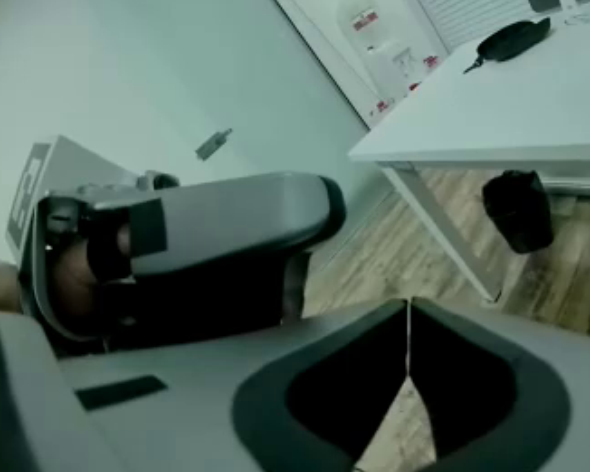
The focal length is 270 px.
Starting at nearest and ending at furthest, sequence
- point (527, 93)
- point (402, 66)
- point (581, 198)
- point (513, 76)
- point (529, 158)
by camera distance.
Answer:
point (529, 158)
point (527, 93)
point (513, 76)
point (581, 198)
point (402, 66)

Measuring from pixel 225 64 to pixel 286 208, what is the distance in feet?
5.015

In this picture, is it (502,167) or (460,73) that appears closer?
(502,167)

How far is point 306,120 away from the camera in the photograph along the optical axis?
1457 millimetres

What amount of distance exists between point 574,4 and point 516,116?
489mm

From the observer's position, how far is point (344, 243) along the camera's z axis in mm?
1678

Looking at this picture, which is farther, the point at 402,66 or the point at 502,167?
the point at 402,66

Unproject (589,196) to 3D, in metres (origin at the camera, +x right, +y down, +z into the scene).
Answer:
(1.066, -0.086, 0.617)

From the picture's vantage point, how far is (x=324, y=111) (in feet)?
4.805

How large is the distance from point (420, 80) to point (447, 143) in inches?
68.35

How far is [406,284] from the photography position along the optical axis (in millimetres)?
1144

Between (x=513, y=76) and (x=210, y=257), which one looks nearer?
(x=210, y=257)

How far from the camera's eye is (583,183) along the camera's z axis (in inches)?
23.89

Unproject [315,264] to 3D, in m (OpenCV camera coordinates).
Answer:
(0.118, 0.171, 1.678)

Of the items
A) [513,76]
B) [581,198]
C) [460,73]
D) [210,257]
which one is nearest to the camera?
[210,257]

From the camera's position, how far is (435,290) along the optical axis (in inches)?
39.82

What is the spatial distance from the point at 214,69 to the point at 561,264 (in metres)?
1.760

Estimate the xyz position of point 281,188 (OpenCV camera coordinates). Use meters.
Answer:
(-0.005, -0.016, 0.097)

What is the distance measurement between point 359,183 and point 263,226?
5.227 ft

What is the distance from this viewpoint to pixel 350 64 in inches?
63.70

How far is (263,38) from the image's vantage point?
1302 mm

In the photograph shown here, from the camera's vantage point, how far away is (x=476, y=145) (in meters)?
0.273

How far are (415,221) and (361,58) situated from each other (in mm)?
1242
